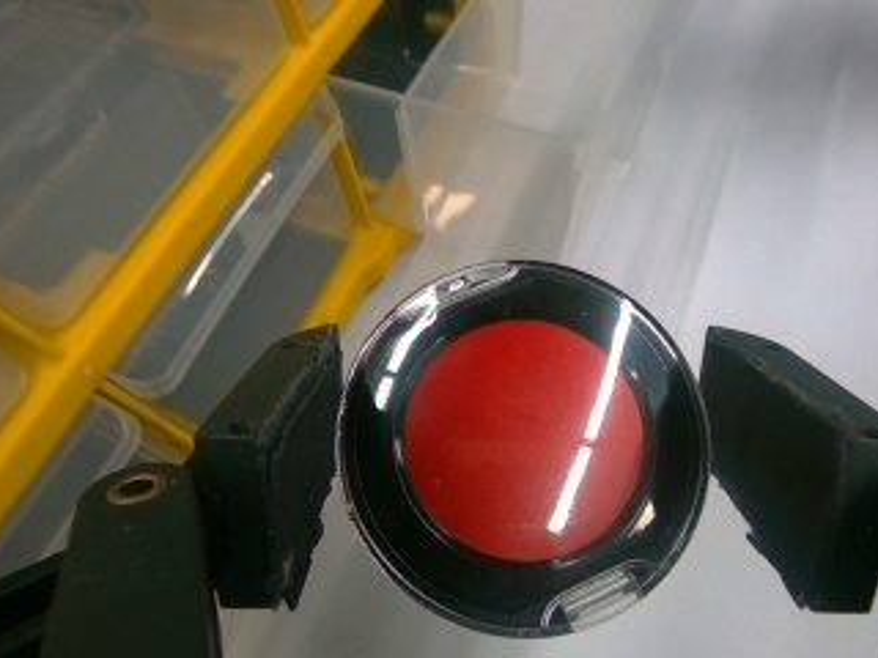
Estimate the red disc's real width, not how big it looks in the image. No need to be exact. -> 3 centimetres
What's the camera depth reading for the red disc? No need to be exact. -> 9 centimetres
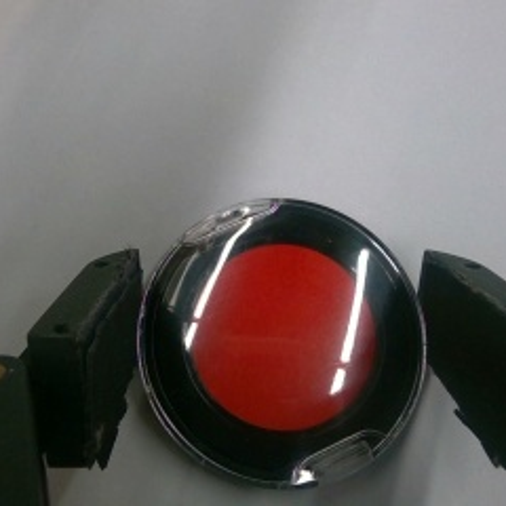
What's the camera depth reading for the red disc? No need to be exact. -> 9 centimetres
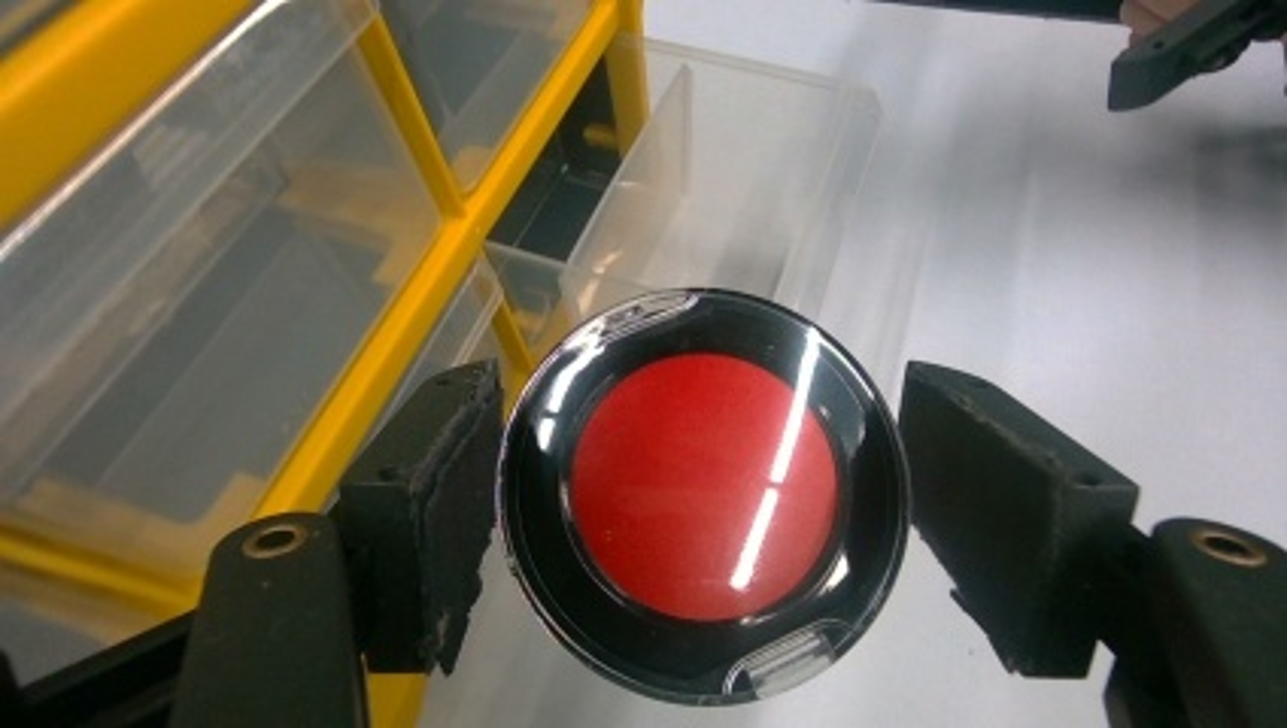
What's the camera depth reading for the red disc? No need to be exact. -> 9 centimetres
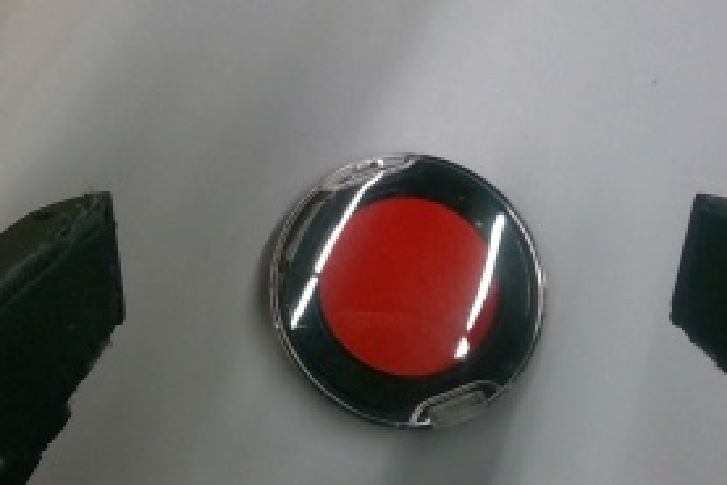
What's the camera depth reading for the red disc? No need to be exact. -> 13 centimetres
